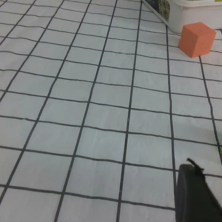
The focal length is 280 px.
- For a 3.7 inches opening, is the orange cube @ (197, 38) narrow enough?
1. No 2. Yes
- 2. Yes
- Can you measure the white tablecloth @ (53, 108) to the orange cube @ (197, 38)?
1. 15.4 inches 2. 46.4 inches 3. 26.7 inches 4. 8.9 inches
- 4. 8.9 inches
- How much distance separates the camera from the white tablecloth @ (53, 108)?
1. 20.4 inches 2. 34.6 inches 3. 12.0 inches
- 3. 12.0 inches
